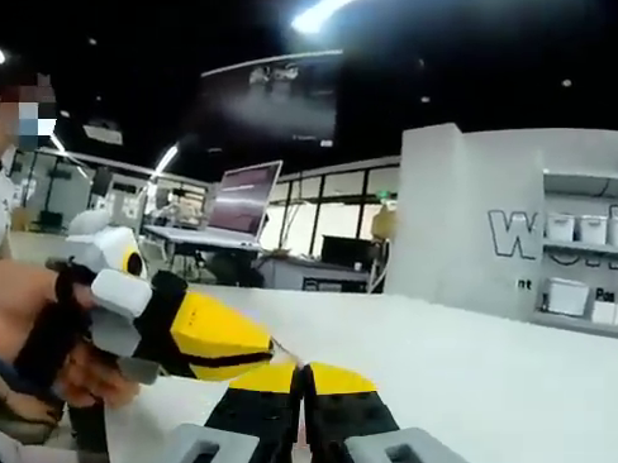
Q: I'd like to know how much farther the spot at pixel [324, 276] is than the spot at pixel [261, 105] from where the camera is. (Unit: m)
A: How much farther the spot at pixel [324, 276] is than the spot at pixel [261, 105] from the camera: 1.78 m.
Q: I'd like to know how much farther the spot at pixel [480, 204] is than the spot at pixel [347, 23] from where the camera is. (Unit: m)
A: How much farther the spot at pixel [480, 204] is than the spot at pixel [347, 23] from the camera: 0.64 m.
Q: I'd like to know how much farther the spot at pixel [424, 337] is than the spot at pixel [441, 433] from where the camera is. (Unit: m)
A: How much farther the spot at pixel [424, 337] is than the spot at pixel [441, 433] from the camera: 0.34 m.
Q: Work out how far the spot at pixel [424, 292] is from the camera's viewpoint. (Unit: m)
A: Seen from the camera, the spot at pixel [424, 292] lies at a depth of 2.55 m.
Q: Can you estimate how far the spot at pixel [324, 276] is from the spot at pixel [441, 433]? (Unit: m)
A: The spot at pixel [441, 433] and the spot at pixel [324, 276] sit about 2.41 m from each other.
